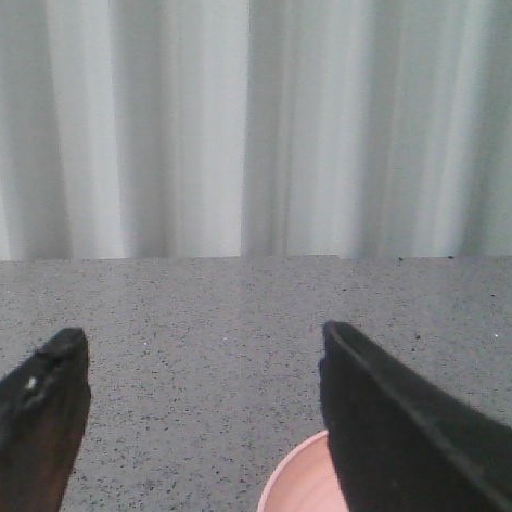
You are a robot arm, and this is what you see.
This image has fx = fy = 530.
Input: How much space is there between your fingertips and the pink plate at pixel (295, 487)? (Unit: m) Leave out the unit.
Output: 0.244
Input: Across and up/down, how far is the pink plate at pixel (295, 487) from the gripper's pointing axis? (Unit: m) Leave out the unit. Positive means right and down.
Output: 0.057, 0.182
